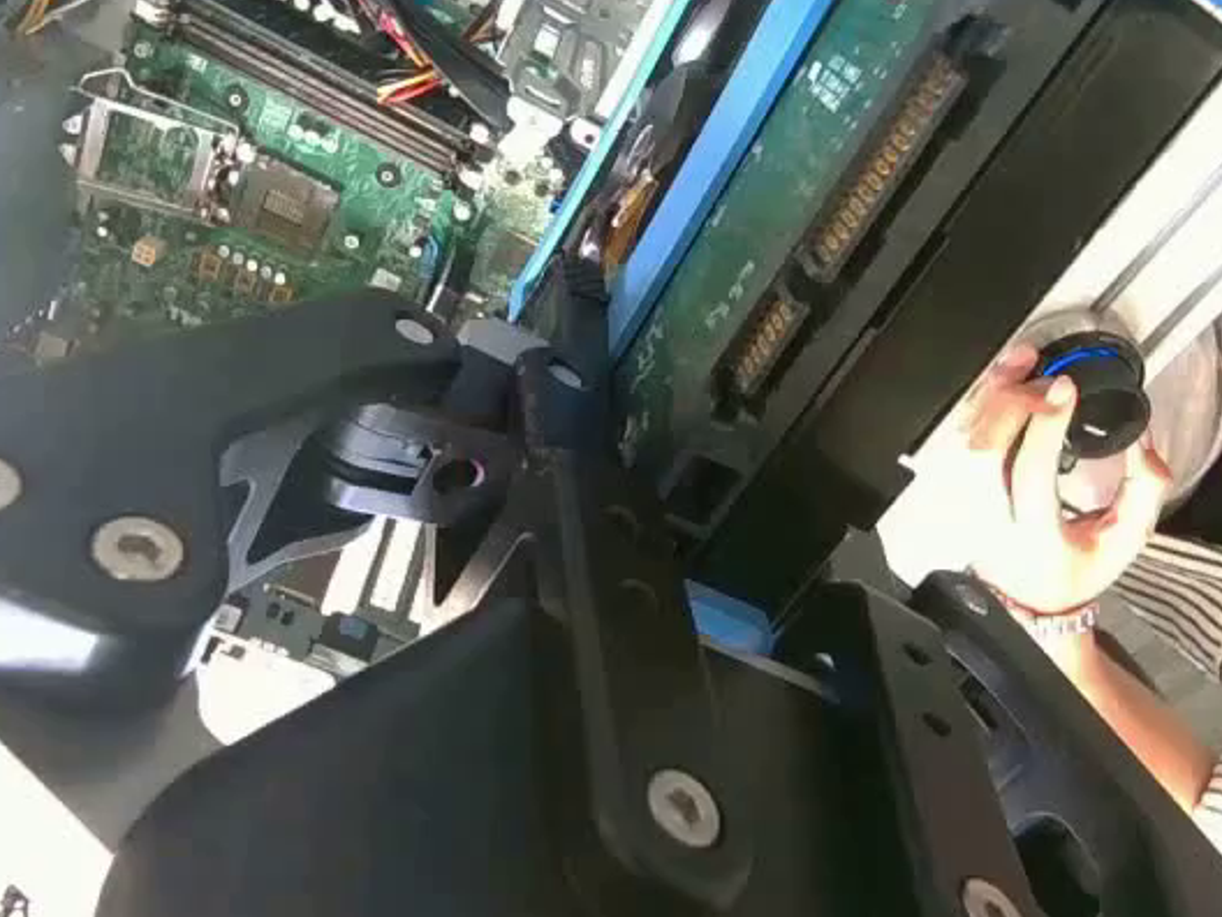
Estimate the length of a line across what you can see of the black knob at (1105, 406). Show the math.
Physical span ~ 6.1 cm
Endpoints: (1076, 334), (1122, 448)
Span in pixels = sqrt((1122 - 1076)**2 + (448 - 334)**2) = 123 px
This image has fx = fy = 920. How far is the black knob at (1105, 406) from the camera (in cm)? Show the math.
Distance from the camera = focal length * physical span / span in pixels = 920 * 6.1 / 123 = 45.6 cm
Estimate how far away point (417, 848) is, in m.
0.058
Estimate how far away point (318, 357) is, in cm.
9.5
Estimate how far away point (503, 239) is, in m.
0.448
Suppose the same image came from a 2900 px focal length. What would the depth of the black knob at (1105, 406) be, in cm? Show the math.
Distance from the camera = focal length * physical span / span in pixels = 2900 * 6.1 / 123 = 143.8 cm
